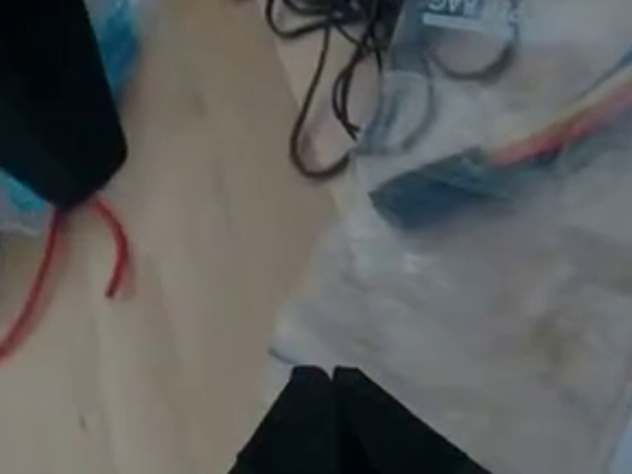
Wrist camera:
How much is the distance from pixel (x=256, y=147) to pixel (x=250, y=350)?
[A] 147 mm
[B] 87 mm
[C] 52 mm
Answer: B
i need the depth for pixel (x=64, y=101)
[A] 96 mm
[B] 209 mm
Answer: A
Let me check the distance from pixel (x=66, y=175) to pixel (x=606, y=138).
[A] 91 mm
[B] 320 mm
[C] 600 mm
[D] 170 mm
Answer: D
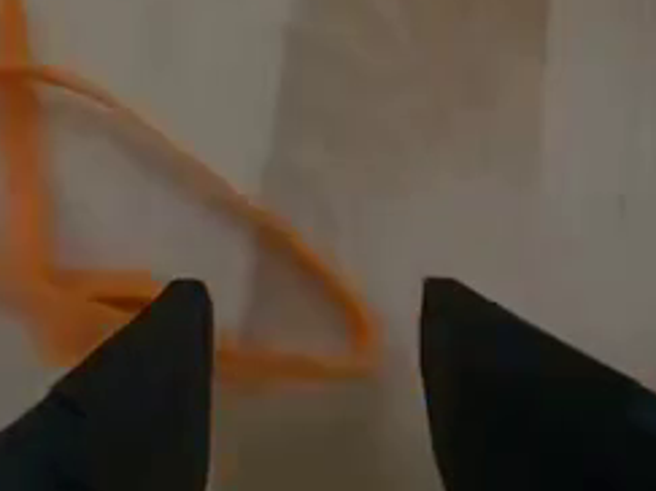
How much is the distance from pixel (x=587, y=174) to pixel (x=260, y=1)?
[A] 60 mm
[B] 169 mm
[C] 101 mm
[D] 35 mm
Answer: A
i need the depth for pixel (x=176, y=300)
[A] 63 mm
[B] 98 mm
Answer: B
Let me check the distance from pixel (x=357, y=25) to pixel (x=193, y=238).
[A] 96 mm
[B] 66 mm
[C] 45 mm
[D] 141 mm
Answer: C
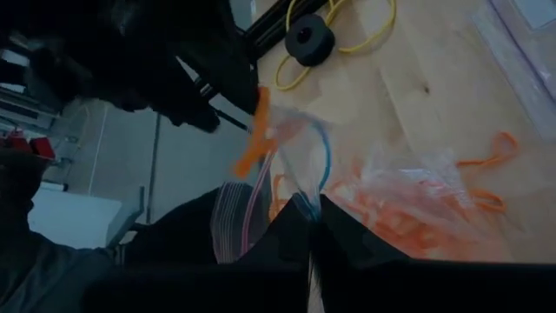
How much is the distance from pixel (x=140, y=125) to pixel (x=95, y=114)?
[A] 1570 mm
[B] 840 mm
[C] 5478 mm
[D] 2932 mm
Answer: A
i need the depth for pixel (x=356, y=252)
[A] 60 mm
[B] 116 mm
Answer: A
Let me check the distance from pixel (x=71, y=173) to pixel (x=356, y=252).
[A] 4786 mm
[B] 12118 mm
[C] 7615 mm
Answer: A
